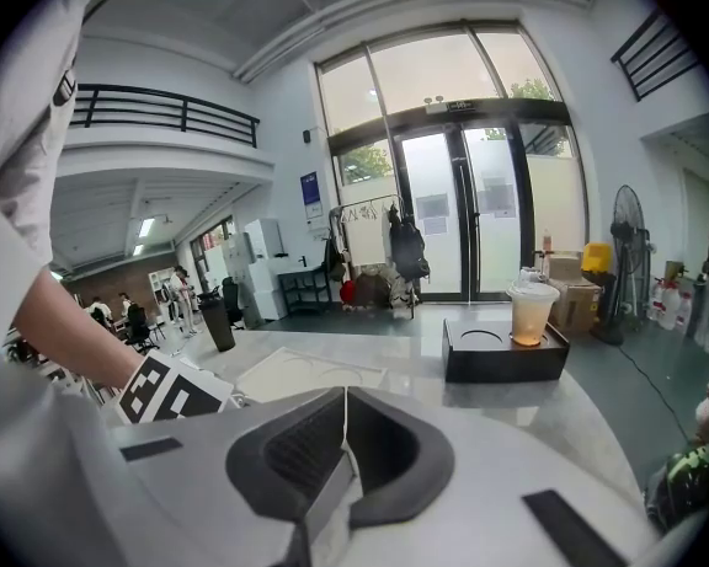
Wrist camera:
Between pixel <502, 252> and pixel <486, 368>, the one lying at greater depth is pixel <502, 252>.
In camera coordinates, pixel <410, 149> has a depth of 7 ft.
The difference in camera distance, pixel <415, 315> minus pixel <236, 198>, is -3 ft.
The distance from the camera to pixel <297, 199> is 9 ft.
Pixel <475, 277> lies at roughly 8 ft from the camera.
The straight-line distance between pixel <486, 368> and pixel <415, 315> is 7 ft.
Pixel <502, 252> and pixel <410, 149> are 6 ft apart.
